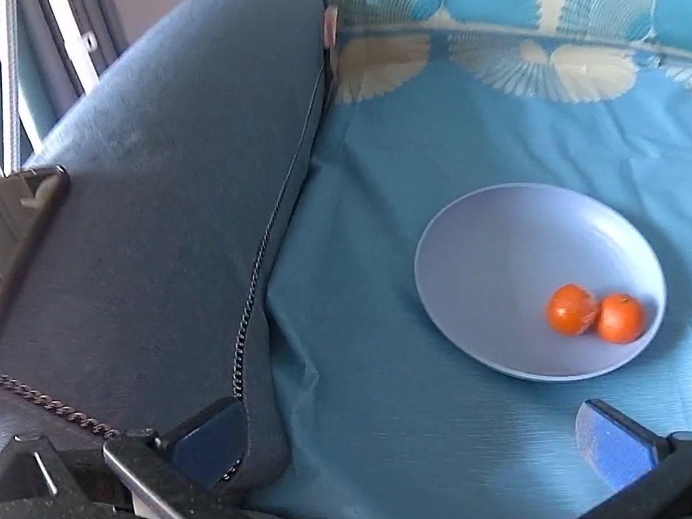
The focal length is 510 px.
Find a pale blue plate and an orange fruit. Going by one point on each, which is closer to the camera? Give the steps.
Pale blue plate: pixel (491, 258), depth ≈ 41.0 cm
Orange fruit: pixel (570, 309), depth ≈ 34.7 cm
Comparison: 34.7 < 41.0
Closer: orange fruit
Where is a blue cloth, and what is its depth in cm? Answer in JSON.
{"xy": [415, 442], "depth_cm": 31.3}
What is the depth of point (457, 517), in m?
0.28
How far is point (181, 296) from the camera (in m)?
0.26
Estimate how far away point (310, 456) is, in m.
0.28
